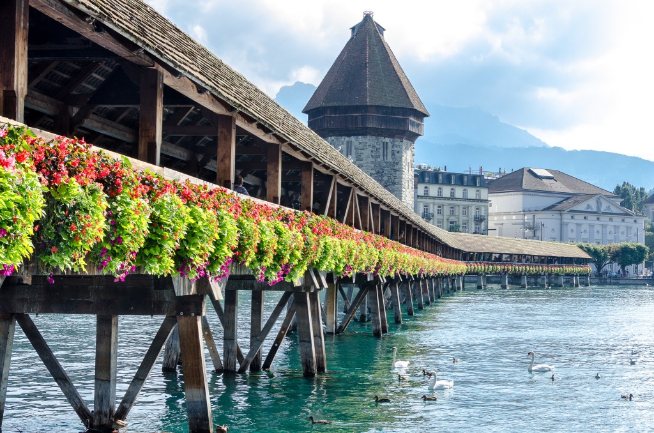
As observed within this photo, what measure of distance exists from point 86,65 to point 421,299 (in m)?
33.2

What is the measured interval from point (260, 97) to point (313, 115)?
52101 mm

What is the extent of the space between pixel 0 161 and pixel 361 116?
6201cm

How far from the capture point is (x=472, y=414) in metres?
14.2

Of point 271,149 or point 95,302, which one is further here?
point 271,149

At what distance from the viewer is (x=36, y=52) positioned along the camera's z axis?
9586 millimetres

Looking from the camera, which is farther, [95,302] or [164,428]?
[164,428]

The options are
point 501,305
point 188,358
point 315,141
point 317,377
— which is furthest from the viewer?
point 501,305

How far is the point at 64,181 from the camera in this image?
5.91 metres

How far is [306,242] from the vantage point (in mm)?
13883

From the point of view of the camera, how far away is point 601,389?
57.4 ft

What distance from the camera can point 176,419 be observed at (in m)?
12.8

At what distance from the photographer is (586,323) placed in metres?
37.0

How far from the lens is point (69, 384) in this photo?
35.9 feet

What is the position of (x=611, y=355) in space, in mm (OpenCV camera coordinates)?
(8177, 3992, 24375)

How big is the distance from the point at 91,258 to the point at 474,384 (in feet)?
40.5

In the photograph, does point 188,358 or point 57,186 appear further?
point 188,358

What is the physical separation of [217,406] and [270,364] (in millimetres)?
4175

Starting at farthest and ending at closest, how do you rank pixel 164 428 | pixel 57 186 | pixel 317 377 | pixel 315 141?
pixel 315 141 > pixel 317 377 > pixel 164 428 > pixel 57 186

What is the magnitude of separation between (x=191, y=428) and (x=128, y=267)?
3.42 m

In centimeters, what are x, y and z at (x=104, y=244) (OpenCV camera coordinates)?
(-174, 22, 663)

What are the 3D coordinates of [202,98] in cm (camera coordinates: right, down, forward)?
(-155, -147, 1054)

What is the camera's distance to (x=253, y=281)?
15.7 m
